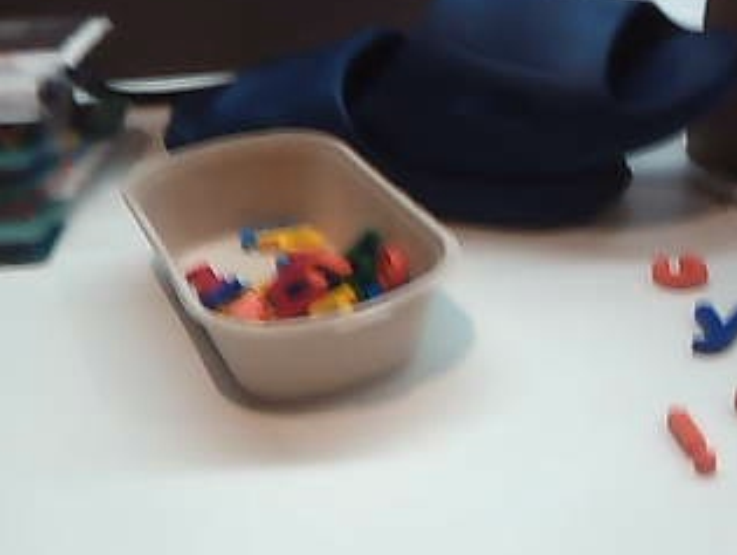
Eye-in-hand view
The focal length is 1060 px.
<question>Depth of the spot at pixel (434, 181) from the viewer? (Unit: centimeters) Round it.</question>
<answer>55 centimeters.</answer>
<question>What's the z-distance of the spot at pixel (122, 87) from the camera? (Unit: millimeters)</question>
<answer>729 millimeters.</answer>
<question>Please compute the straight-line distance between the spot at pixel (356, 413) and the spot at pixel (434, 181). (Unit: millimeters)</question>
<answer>167 millimeters.</answer>
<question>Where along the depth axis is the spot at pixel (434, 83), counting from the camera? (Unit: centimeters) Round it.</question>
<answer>53 centimeters.</answer>
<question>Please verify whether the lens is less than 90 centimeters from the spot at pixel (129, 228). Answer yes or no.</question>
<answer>Yes.</answer>
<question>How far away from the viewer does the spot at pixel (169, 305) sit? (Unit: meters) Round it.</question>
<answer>0.51 meters.</answer>
